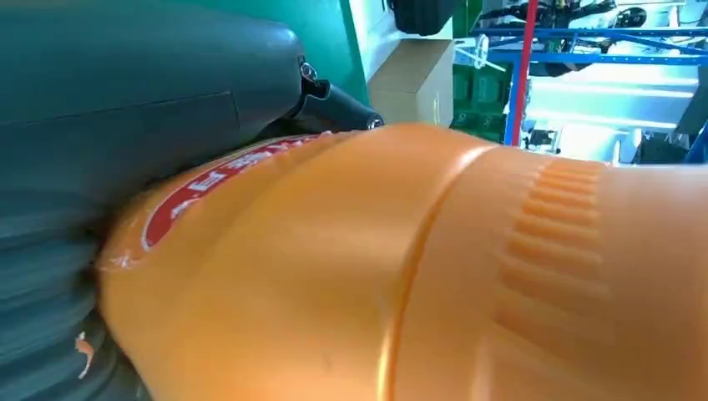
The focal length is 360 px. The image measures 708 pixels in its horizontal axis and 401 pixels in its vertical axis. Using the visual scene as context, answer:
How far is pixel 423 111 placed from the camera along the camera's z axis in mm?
730

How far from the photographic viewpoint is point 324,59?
23.44 inches

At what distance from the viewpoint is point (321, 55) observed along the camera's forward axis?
588 mm
